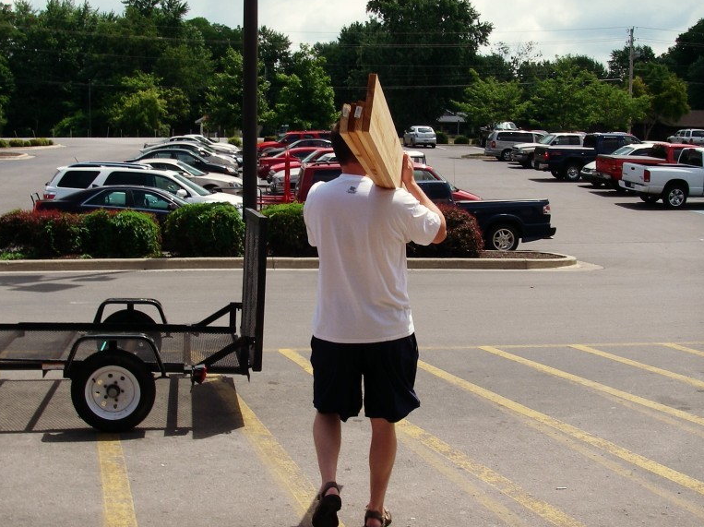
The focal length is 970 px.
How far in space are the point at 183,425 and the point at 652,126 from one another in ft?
252

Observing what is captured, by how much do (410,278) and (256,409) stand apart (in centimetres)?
827

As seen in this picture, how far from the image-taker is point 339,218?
4.59 metres

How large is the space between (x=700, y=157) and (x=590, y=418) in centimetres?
2577

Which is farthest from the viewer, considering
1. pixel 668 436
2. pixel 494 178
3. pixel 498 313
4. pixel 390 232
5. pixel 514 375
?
pixel 494 178

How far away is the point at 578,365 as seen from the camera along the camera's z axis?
9002 millimetres

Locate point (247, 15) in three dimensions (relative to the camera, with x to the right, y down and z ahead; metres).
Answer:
(-1.46, -3.46, 13.45)

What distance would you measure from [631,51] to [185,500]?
69.2m

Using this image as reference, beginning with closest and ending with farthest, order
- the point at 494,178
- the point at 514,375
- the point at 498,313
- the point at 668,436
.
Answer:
the point at 668,436
the point at 514,375
the point at 498,313
the point at 494,178

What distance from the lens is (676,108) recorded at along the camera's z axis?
69.2m

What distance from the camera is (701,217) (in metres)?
27.6

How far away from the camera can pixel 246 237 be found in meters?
7.58

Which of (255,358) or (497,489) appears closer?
(497,489)

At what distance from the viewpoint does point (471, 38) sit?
7314 centimetres

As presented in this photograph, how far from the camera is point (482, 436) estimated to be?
21.6 feet

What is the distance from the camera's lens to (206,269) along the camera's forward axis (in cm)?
1551

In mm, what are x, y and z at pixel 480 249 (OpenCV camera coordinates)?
(2295, -248, 17407)

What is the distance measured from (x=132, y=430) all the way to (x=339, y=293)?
2555 millimetres

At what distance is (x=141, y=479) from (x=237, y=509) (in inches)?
29.0

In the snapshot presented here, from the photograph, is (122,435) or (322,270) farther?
(122,435)

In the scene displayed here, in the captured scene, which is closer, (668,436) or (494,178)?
(668,436)

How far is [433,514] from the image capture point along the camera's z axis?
5.07m

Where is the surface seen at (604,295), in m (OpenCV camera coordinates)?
(3.58, 0.46, 13.85)
